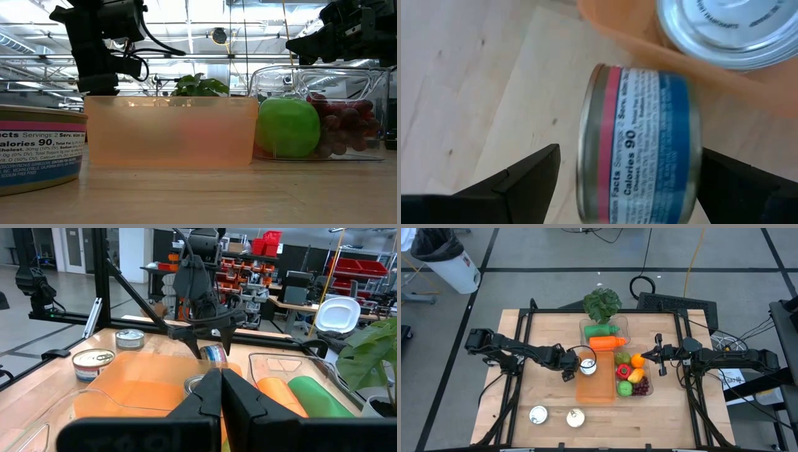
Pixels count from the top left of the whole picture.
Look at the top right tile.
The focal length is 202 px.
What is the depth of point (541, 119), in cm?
16.8
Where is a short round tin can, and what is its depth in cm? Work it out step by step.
Position in the image: (639, 143)
Opposite edges: (578, 143), (702, 151)
Apparent span = √((702 - 578)² + (151 - 143)²) = 124 px
Real span ≈ 4.4 cm
Depth = focal length × real span / apparent span = 202 × 4.4 / 124 = 7.2 cm
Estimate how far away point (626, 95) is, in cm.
7.5
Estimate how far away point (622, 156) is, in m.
0.070
